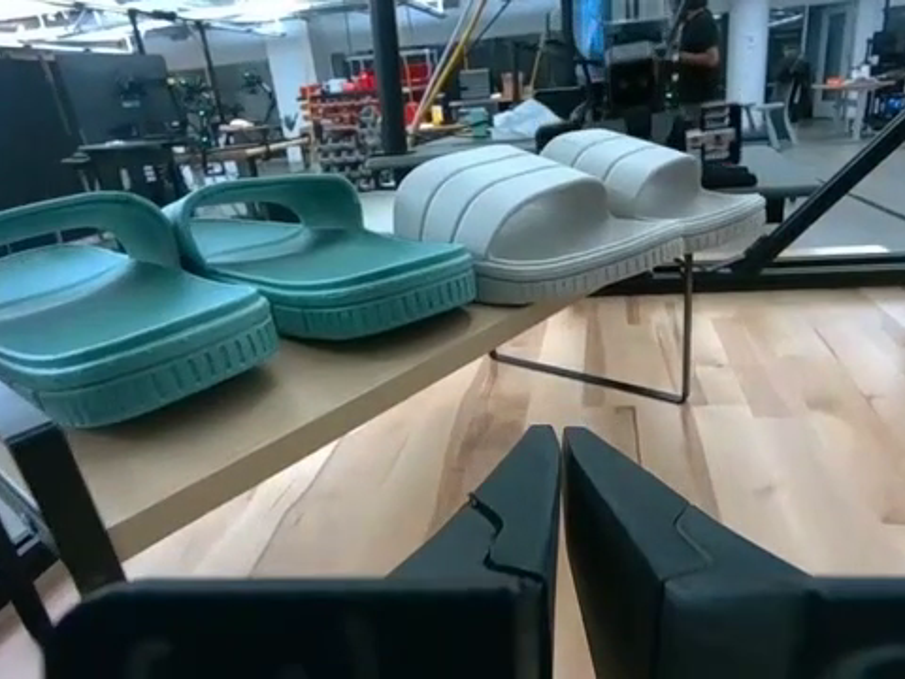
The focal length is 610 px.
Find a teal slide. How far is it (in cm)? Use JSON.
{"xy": [353, 281], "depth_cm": 24.1}
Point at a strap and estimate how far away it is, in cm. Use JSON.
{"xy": [117, 214], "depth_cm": 27.2}
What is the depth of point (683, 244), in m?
0.330
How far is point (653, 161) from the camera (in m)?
0.353
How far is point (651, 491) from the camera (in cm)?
7.8
